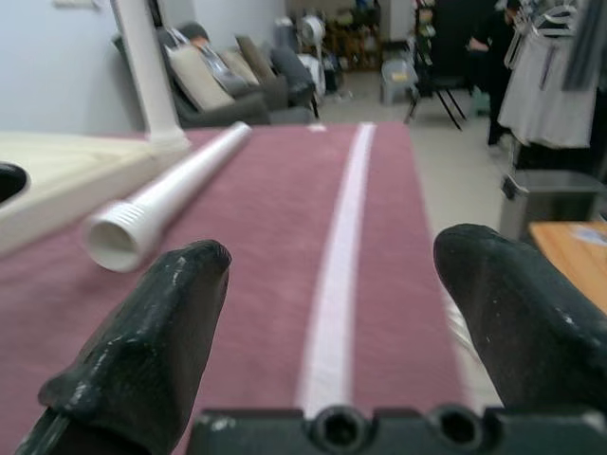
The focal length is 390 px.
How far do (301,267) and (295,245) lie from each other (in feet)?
0.117

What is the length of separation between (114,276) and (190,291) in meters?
0.234

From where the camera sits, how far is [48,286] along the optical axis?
27.7 centimetres

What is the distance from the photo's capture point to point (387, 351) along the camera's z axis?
0.613 ft

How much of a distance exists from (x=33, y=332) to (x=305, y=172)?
310 mm

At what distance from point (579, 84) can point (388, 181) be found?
1325 mm

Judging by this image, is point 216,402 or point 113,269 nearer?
point 216,402

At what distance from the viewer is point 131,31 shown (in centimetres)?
41.1

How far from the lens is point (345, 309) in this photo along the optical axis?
0.220m

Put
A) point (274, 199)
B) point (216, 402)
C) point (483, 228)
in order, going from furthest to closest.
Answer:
point (274, 199)
point (216, 402)
point (483, 228)

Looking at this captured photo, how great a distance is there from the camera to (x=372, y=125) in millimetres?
634

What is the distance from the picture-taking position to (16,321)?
24.1 centimetres

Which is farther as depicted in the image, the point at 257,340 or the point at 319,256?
the point at 319,256

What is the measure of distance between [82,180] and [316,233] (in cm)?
25.9

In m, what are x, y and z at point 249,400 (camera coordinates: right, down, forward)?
(-0.023, 0.078, 0.168)

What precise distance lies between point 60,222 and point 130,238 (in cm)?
13.7

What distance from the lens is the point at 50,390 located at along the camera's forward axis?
0.200ft

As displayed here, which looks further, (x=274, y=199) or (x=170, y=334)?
(x=274, y=199)

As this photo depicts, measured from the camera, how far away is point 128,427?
6.4 centimetres

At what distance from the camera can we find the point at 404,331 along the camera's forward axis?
19.9 cm

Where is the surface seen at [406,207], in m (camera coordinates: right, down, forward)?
(0.093, -0.014, 0.342)

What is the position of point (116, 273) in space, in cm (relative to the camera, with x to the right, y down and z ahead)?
(-13.7, 3.7, 28.1)

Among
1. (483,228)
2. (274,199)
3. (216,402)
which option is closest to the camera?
(483,228)
